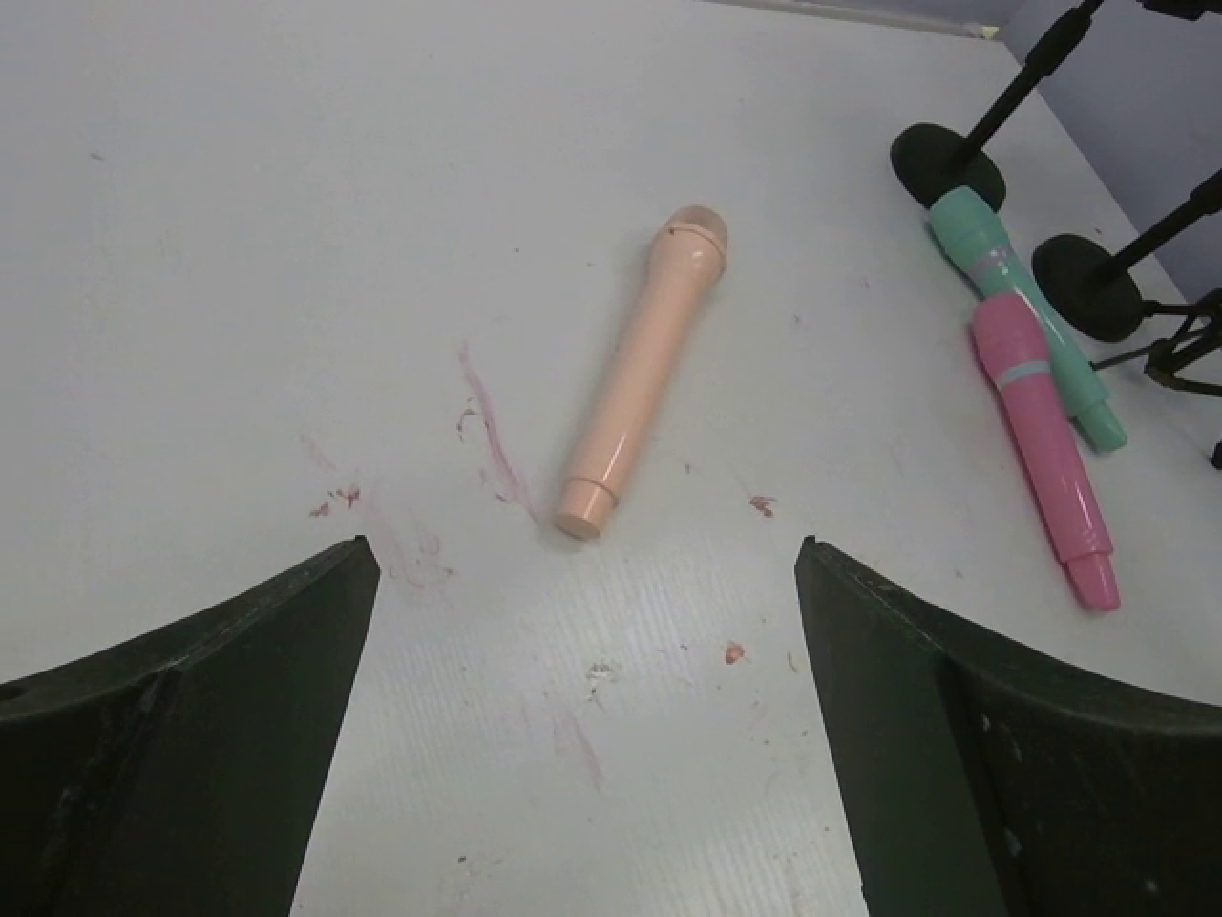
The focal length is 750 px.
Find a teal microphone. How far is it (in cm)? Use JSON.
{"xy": [974, 237], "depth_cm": 58.4}
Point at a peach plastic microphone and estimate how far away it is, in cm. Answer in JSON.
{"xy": [690, 247], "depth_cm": 45.4}
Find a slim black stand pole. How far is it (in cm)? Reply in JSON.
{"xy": [936, 161], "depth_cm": 64.7}
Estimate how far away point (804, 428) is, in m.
0.479
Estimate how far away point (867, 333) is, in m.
0.541
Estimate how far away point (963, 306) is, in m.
0.594
